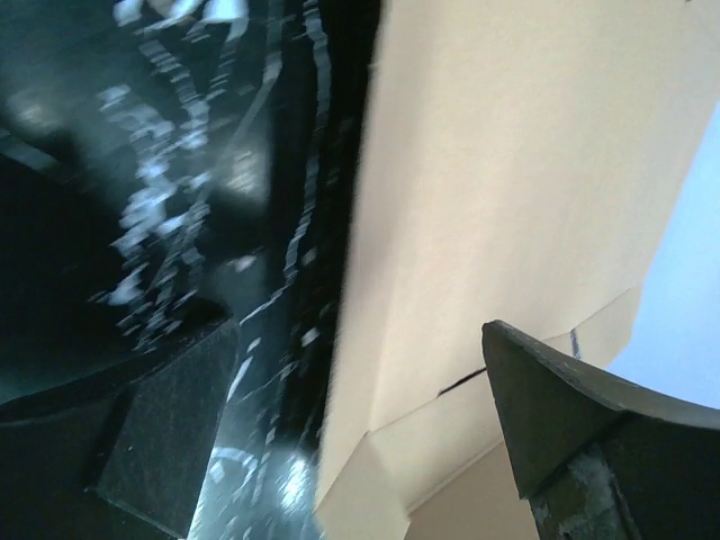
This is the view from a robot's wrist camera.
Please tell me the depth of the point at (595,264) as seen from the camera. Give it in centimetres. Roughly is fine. 39 centimetres
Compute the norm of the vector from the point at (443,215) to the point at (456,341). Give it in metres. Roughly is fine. 0.09 metres
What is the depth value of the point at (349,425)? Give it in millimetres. 217 millimetres
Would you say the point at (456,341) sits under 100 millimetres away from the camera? no
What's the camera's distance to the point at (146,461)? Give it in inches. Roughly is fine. 3 inches
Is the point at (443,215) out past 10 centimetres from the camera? yes
